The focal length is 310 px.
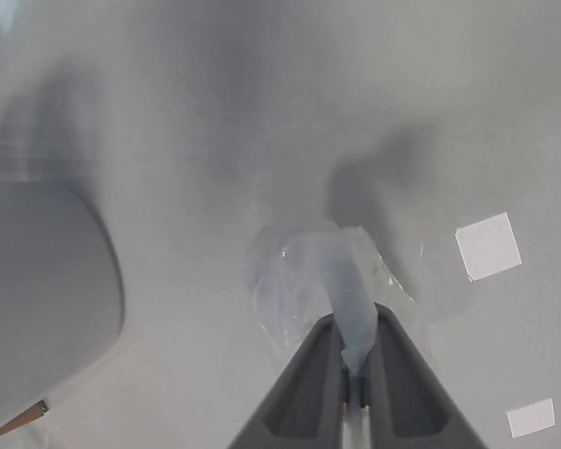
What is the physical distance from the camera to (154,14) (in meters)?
0.217

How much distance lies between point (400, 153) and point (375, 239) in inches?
2.11

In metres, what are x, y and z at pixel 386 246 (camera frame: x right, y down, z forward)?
(0.062, 0.014, 0.183)

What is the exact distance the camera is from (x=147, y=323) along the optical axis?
0.947 ft

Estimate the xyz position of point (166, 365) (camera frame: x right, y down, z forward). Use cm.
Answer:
(-10.8, 13.2, 29.2)

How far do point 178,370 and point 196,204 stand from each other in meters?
0.158

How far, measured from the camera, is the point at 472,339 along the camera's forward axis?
0.568ft

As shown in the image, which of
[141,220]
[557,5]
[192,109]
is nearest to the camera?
[557,5]

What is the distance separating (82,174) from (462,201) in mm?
321

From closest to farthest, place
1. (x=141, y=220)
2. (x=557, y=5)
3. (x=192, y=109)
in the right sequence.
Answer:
(x=557, y=5)
(x=192, y=109)
(x=141, y=220)

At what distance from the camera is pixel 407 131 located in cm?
16.3

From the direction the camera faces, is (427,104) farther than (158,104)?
No

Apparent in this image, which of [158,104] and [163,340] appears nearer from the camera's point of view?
[158,104]

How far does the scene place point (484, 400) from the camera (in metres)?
0.179

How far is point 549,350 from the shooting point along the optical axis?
0.152m

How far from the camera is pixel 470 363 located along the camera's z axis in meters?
0.177

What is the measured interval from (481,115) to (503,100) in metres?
0.016

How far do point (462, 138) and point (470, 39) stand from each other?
0.058 metres

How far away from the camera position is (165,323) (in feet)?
0.912

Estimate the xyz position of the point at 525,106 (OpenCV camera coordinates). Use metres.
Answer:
(0.133, -0.060, 0.130)

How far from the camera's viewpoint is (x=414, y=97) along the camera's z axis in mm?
156

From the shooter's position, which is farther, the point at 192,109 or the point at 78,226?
the point at 78,226

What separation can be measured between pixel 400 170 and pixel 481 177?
4.7cm
